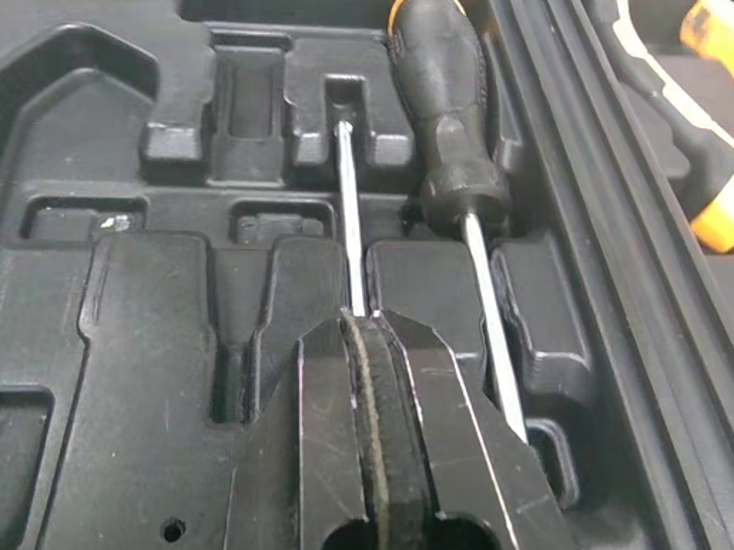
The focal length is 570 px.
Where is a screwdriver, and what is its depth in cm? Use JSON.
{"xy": [436, 49], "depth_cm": 15.3}
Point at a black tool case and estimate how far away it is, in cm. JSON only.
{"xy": [110, 433], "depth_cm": 9.8}
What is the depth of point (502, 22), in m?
0.163
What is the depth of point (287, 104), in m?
0.147
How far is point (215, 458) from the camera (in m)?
0.096
